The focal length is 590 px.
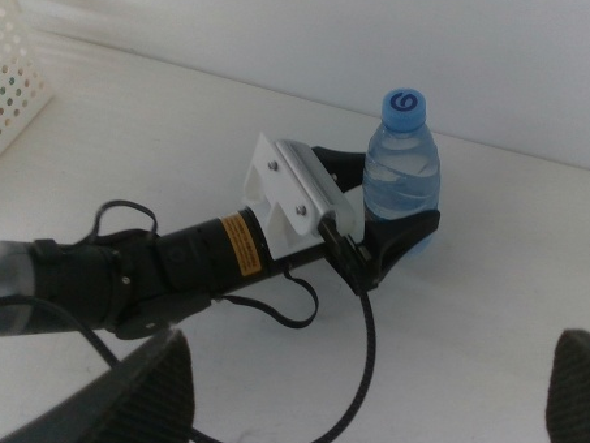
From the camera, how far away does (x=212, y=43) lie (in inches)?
26.61

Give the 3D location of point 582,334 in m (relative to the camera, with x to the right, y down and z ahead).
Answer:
(0.055, 0.022, 0.110)

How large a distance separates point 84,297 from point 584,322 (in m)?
0.381

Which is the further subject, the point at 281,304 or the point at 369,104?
the point at 369,104

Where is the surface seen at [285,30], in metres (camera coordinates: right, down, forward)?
(-0.009, -0.197, 0.610)

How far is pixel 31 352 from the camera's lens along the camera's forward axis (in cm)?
51.3

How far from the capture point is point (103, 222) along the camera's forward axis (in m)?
0.592

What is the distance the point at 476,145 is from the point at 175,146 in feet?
1.045

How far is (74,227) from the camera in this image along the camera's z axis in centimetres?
59.2

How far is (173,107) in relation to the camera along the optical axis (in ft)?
2.225

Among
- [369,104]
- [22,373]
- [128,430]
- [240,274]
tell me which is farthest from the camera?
[369,104]

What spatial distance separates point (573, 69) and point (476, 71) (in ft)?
0.281

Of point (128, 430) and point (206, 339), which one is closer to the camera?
point (128, 430)

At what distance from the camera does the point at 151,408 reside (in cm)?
9.9

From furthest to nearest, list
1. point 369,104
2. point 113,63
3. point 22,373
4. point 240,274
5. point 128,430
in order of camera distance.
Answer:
point 113,63 → point 369,104 → point 22,373 → point 240,274 → point 128,430

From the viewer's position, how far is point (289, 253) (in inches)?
16.40

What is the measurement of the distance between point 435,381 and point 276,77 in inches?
15.05

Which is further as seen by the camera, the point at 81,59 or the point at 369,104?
the point at 81,59

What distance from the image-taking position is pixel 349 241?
408 millimetres

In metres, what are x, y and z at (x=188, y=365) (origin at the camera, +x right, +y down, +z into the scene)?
(-0.021, 0.028, 0.118)

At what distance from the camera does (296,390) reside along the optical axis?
1.548 ft

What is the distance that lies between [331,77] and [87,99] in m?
0.284

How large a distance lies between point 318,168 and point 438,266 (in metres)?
0.185
